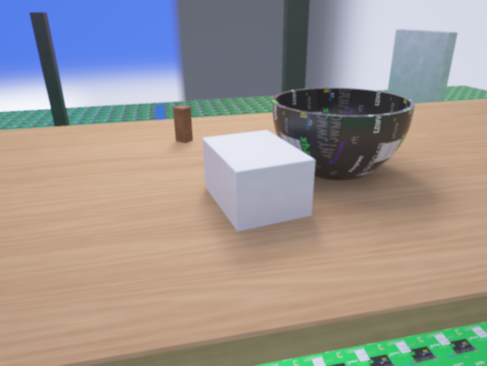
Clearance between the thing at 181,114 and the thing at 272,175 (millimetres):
174
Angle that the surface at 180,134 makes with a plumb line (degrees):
0
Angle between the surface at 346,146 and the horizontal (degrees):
77
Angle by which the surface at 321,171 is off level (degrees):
46
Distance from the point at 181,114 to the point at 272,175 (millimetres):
287
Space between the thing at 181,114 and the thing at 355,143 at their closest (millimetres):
156
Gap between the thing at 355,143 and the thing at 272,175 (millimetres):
14
